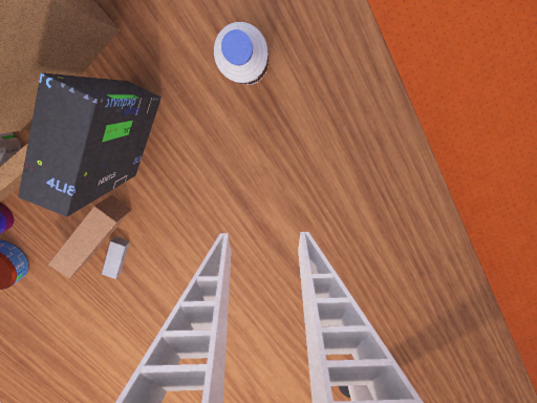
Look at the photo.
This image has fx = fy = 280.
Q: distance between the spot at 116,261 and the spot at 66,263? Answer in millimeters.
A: ~71 mm
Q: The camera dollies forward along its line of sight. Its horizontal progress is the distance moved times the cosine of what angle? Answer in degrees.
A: ~69 deg
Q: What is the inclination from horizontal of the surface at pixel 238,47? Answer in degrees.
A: ~0 deg
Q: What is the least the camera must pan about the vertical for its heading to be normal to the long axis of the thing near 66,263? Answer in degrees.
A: ~46 deg
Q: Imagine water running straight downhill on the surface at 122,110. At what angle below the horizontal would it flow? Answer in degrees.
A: ~90 deg
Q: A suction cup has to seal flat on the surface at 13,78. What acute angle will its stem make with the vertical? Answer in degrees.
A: ~90 deg
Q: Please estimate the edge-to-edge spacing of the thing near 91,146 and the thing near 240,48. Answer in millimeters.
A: ~104 mm
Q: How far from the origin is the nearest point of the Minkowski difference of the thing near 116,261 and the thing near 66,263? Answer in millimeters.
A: ~8 mm
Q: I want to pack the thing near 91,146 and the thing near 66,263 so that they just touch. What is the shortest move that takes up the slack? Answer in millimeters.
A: ~49 mm
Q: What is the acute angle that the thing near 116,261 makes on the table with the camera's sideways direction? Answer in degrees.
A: ~67 deg
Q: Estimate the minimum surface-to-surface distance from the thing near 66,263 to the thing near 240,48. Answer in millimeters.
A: ~270 mm
